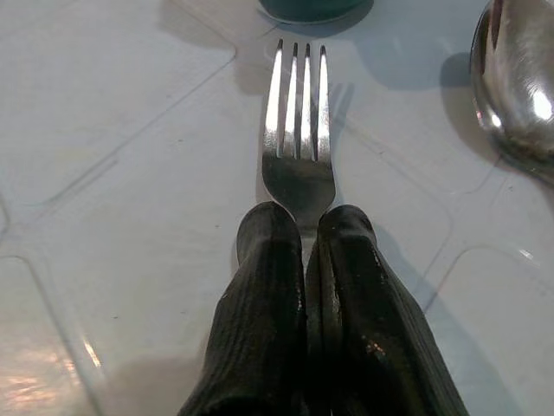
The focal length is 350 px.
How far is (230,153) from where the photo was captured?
122 mm

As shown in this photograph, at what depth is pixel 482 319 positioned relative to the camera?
3.87 inches

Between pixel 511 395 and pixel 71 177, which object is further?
pixel 71 177

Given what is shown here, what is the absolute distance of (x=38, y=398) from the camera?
0.087m

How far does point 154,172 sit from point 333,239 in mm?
72

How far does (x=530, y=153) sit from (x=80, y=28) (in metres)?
0.186

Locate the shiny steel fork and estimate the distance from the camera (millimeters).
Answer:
(298, 130), 128 millimeters

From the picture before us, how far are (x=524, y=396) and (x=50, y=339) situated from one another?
124mm

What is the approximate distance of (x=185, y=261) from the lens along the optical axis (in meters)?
0.105

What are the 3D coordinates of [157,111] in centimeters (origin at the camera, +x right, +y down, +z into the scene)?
(-4.5, -3.5, 13.3)

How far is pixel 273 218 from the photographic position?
0.308 feet

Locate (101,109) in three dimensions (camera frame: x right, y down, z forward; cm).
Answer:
(-6.6, -3.6, 13.3)

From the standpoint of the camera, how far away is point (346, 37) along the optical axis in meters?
0.155

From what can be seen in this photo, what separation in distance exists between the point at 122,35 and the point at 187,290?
11.7 centimetres

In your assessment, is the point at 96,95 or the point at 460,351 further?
the point at 96,95

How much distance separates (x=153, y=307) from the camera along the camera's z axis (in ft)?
0.323

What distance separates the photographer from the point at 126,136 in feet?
0.418

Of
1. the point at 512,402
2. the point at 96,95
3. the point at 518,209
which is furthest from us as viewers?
the point at 96,95
